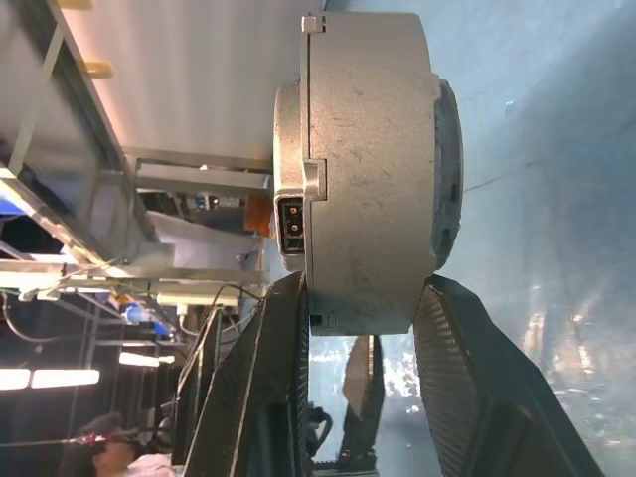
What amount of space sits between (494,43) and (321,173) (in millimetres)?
191

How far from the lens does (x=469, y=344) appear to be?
68mm

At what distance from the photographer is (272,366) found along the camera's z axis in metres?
0.066

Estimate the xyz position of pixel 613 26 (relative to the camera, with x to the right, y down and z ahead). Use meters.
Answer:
(0.109, -0.078, 0.142)

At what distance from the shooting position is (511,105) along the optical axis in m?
0.194

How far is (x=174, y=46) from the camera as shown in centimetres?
79.1

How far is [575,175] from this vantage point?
15.1cm

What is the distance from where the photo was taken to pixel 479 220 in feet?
0.679

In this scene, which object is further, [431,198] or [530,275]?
[530,275]

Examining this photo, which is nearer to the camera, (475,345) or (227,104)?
(475,345)

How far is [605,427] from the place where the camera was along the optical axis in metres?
0.130

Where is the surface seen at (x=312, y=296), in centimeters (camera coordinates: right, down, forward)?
(-0.1, 1.3, 8.8)

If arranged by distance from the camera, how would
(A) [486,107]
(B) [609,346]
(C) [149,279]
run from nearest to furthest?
(B) [609,346] → (A) [486,107] → (C) [149,279]

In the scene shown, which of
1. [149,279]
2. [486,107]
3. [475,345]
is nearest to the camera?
[475,345]

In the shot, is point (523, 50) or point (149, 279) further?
point (149, 279)

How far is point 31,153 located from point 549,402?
66.1cm

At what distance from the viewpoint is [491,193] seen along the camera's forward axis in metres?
0.201

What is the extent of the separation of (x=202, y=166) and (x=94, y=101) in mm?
317

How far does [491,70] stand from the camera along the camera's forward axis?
0.213m

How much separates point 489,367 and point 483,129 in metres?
0.181

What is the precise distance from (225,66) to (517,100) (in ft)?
2.583

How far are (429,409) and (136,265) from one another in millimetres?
967

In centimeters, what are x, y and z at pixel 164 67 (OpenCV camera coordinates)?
(-32.0, -36.2, 82.1)
